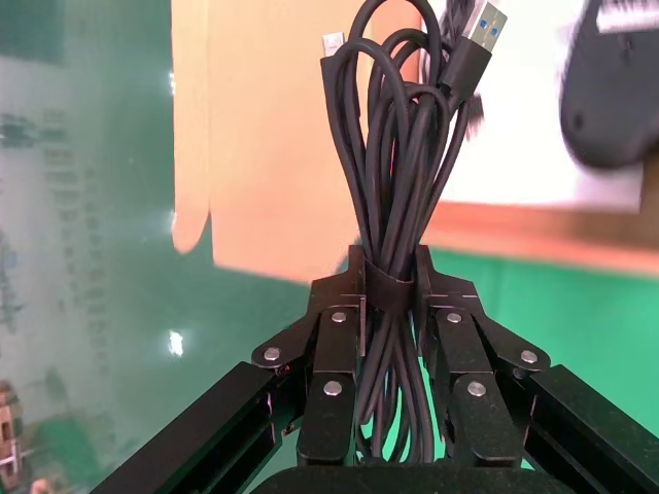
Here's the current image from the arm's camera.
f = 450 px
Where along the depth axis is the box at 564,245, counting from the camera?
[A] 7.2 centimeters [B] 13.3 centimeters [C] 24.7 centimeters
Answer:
C
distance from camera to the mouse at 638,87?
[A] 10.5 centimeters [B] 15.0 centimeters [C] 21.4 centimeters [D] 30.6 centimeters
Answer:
C
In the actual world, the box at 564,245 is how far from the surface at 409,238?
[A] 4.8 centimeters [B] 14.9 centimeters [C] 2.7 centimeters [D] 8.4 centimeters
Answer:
B
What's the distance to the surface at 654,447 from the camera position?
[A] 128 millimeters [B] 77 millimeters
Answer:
B
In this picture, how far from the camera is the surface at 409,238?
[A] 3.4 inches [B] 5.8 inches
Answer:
B
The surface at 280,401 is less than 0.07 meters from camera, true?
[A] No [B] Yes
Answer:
A
